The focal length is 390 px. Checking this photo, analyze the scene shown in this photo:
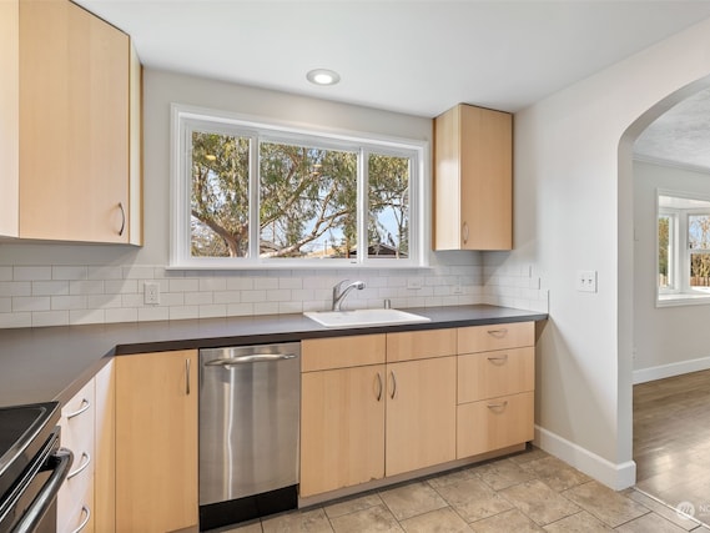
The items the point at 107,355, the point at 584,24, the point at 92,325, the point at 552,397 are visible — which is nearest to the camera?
the point at 107,355

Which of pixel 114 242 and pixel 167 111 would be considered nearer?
pixel 114 242

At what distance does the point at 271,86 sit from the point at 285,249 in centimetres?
100

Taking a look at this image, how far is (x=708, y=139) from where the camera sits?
10.7 ft

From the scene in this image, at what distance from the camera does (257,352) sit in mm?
1818

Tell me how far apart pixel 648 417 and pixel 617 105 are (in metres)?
2.41

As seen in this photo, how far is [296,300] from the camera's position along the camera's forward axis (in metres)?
2.53

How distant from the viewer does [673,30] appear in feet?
5.84

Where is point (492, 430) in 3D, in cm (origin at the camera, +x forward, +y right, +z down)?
(235, 83, 99)

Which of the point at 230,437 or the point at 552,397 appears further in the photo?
the point at 552,397

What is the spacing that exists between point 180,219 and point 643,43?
259 cm

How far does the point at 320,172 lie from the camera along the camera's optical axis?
2722 mm

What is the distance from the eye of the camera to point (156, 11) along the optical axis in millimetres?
1732

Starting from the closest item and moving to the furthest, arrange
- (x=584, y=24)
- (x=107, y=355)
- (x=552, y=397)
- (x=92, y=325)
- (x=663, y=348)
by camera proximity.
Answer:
(x=107, y=355)
(x=584, y=24)
(x=92, y=325)
(x=552, y=397)
(x=663, y=348)

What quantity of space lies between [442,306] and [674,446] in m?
1.75

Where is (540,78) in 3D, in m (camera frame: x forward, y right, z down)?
(2.26, 1.09, -1.10)

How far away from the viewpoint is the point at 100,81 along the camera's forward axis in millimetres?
1804

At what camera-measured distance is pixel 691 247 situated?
14.9 ft

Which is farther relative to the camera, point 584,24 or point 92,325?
point 92,325

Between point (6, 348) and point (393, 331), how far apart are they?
161 cm

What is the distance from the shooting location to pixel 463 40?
1885 millimetres

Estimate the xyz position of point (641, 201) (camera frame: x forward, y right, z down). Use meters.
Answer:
(3.86, 2.89, -0.65)

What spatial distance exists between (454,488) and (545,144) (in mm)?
2175
